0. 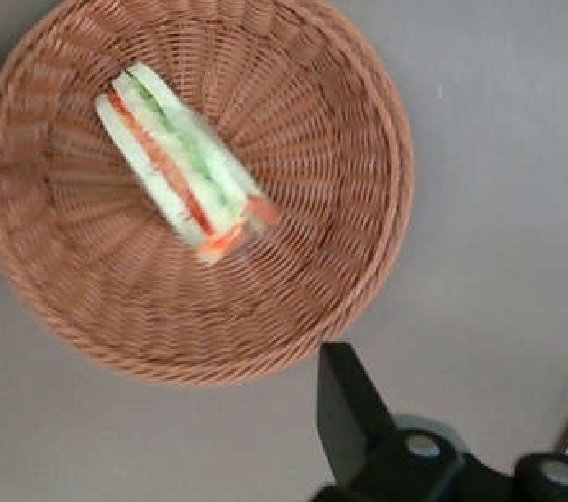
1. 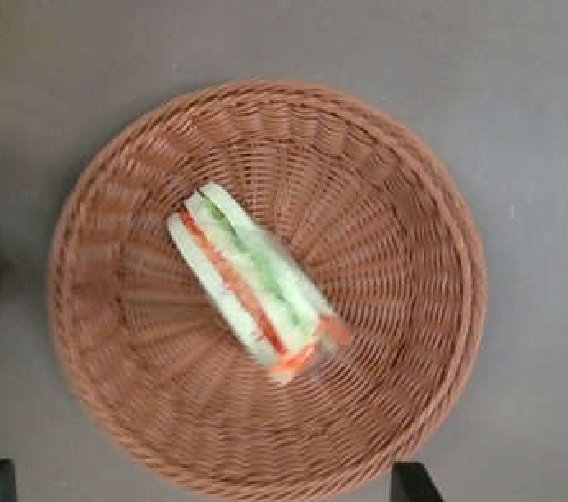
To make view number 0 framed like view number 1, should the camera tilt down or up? up
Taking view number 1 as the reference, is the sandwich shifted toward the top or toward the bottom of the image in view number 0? toward the top
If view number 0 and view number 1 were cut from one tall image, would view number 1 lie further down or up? up
